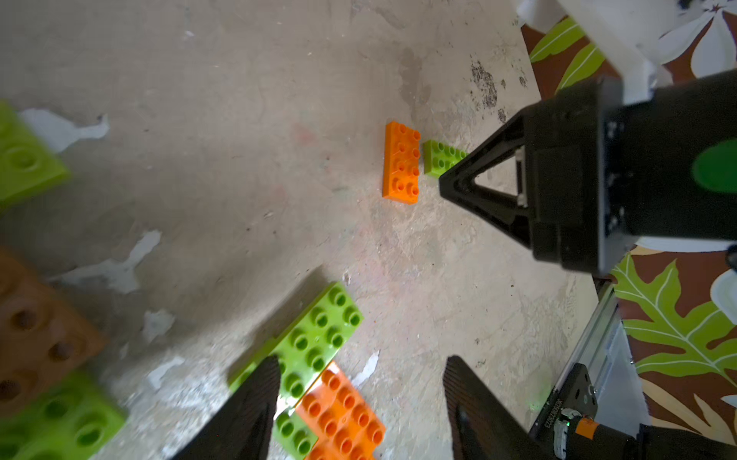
What is the true 3D distance from point (465,238) to point (61,359)? Tell me briefly.
I get 28.5 centimeters.

Between point (359,359) and point (442,390), what's the distance? Tell me briefly.
Around 9.5 centimeters, point to point.

Say the depth of point (442,390). Tell me briefly.
Depth: 23.2 centimeters.

Range to point (61,359)? Tell me briefly.
Its depth is about 10.1 centimeters.

how much farther is point (359,359) compared to point (170,353)
Tell me briefly.
Point (359,359) is farther by 5.8 centimeters.

How far is it from point (475,69) over to point (170,353)? Tell me briefly.
It comes to 39.0 centimeters.

